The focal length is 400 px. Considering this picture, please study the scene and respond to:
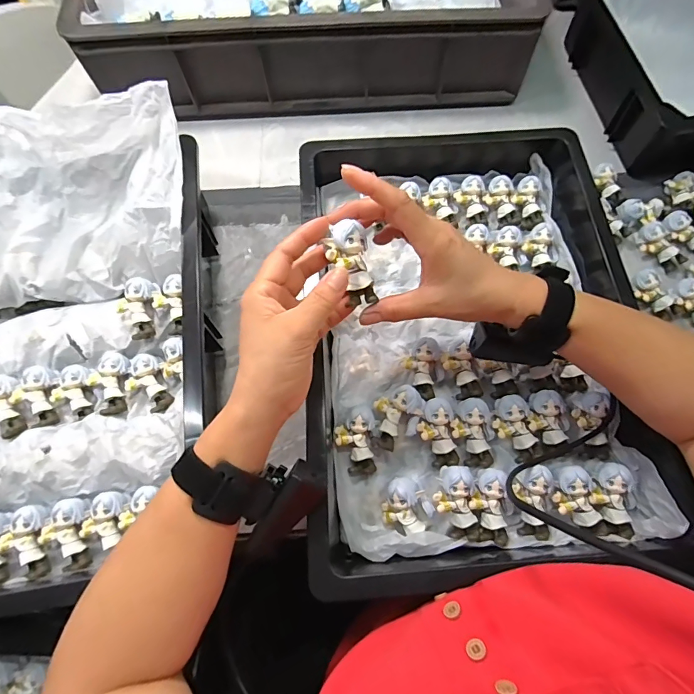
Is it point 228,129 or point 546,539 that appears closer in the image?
point 546,539

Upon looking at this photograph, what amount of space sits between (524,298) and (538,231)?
0.18 m

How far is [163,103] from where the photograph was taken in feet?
1.28

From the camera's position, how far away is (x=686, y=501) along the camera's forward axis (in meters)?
0.28

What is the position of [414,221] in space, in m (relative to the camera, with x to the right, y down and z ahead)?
(0.046, -0.084, 0.273)

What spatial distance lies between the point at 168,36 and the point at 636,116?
0.54 meters

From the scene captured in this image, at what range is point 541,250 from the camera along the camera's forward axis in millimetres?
420

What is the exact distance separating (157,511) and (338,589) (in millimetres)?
133

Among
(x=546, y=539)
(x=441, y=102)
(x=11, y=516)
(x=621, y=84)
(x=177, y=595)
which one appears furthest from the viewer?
(x=441, y=102)

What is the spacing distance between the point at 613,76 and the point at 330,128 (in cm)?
35.4

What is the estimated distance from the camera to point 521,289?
11.55 inches

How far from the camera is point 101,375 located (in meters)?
0.41

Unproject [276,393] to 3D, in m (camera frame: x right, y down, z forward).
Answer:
(-0.044, 0.029, 0.253)

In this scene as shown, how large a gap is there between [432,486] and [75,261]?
409 millimetres

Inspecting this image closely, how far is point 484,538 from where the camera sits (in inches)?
13.20

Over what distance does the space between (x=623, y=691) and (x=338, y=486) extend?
0.23 m

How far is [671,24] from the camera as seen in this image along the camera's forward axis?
1.688 ft

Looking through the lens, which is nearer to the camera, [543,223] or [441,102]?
[543,223]

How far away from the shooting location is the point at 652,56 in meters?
0.53

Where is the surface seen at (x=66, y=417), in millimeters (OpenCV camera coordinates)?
(-274, 69, 408)

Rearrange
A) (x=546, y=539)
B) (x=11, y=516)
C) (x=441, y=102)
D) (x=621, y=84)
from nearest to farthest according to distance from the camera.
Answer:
1. (x=546, y=539)
2. (x=11, y=516)
3. (x=621, y=84)
4. (x=441, y=102)

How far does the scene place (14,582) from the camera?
353 mm

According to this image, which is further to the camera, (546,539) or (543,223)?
(543,223)
